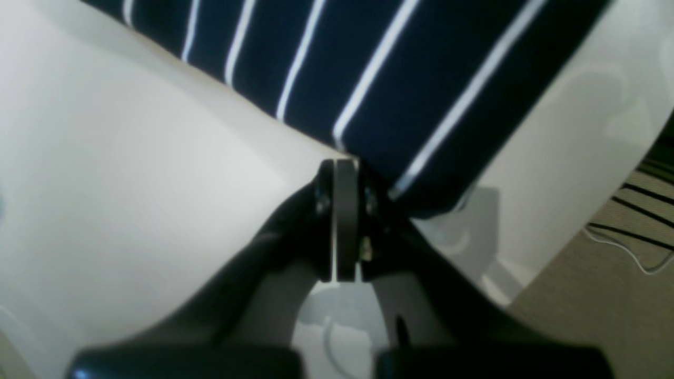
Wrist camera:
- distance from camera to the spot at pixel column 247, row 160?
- 14.2 cm
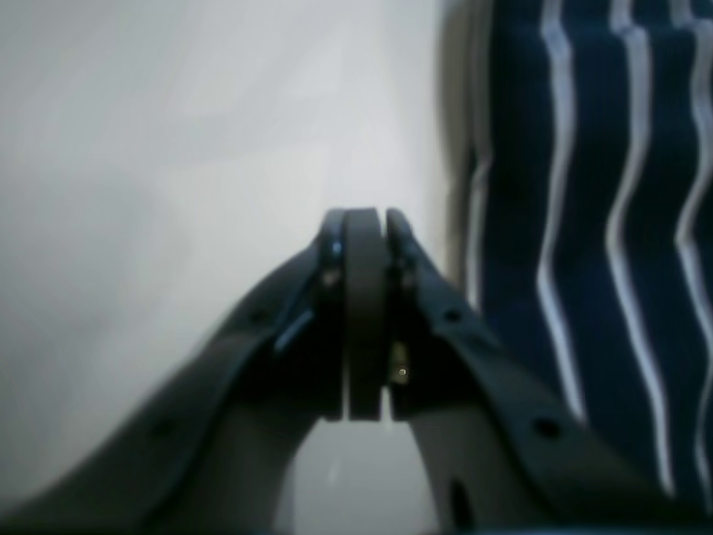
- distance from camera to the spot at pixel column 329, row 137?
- 16.1 cm
